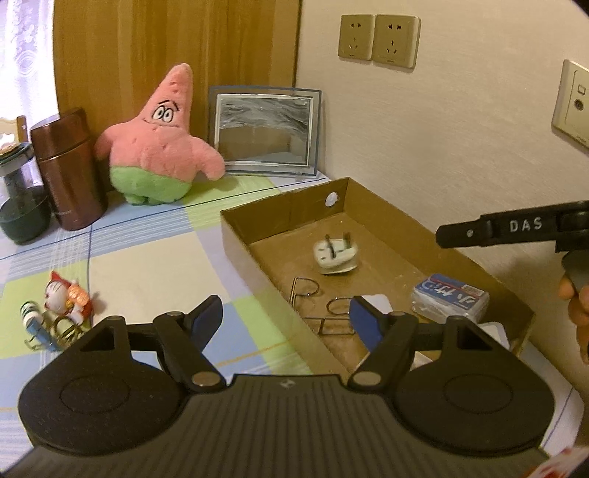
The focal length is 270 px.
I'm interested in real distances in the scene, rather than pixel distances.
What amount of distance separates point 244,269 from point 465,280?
26.5cm

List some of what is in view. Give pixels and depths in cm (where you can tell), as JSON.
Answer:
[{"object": "shallow cardboard box", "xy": [243, 221], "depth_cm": 34.4}, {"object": "small figurine", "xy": [66, 296], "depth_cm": 23.4}, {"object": "brown canister", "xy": [68, 169], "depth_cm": 32.5}, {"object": "blue card pack", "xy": [451, 299], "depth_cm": 24.5}, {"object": "wall", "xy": [442, 129], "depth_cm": 31.3}, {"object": "dark jar", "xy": [22, 211]}]

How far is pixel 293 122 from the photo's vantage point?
1.637 feet

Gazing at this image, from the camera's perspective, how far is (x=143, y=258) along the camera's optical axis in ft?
1.11

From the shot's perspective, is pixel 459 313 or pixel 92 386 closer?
pixel 92 386

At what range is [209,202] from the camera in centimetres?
45.6

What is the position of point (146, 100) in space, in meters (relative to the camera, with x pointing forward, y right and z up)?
(0.420, -0.261, 0.248)

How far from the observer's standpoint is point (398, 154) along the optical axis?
39.6 centimetres

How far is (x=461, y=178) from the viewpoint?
12.23 inches

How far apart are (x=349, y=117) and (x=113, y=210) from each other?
1.503ft

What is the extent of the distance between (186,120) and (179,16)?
0.21 metres

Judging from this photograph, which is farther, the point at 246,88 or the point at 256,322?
the point at 246,88

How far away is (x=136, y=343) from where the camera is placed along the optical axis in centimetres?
8.3

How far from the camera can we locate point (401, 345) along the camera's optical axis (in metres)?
0.07

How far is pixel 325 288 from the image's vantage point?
316 millimetres

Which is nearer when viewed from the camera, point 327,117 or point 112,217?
point 112,217

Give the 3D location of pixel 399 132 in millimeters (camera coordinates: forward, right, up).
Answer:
(380, 173, 156)

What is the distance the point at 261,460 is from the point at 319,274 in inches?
11.86
